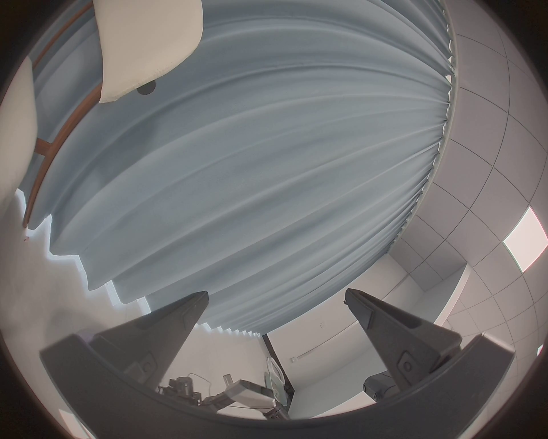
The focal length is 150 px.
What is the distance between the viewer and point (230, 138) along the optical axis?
1.067ft

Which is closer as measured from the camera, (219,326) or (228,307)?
(228,307)

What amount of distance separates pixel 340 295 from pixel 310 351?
1.019 metres

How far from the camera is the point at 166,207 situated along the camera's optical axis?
355mm

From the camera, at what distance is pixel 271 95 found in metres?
0.280

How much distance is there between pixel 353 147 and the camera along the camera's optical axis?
17.66 inches

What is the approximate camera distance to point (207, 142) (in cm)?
29.4

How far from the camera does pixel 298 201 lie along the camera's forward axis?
0.542 meters

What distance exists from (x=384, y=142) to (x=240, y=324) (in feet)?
5.590

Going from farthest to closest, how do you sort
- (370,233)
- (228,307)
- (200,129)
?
(370,233)
(228,307)
(200,129)

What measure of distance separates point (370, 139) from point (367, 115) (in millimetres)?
125

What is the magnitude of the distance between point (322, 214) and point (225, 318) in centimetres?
105.3

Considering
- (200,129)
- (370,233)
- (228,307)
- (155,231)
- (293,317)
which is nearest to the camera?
(200,129)

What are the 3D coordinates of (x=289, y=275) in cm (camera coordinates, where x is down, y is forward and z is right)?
(35.4, 90.9, 10.5)

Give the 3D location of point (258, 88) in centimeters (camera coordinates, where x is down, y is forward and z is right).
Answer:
(-31.3, 28.1, -3.6)

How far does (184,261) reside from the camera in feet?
1.547

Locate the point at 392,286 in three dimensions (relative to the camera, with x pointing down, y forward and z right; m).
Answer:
(1.178, 2.031, 2.094)

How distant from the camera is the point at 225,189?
0.382m

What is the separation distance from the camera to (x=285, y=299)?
1.219 meters

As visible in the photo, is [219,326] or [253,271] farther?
[219,326]

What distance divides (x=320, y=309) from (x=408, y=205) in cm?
198.2

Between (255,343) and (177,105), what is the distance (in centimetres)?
240.3

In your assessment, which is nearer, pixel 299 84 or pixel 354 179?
pixel 299 84
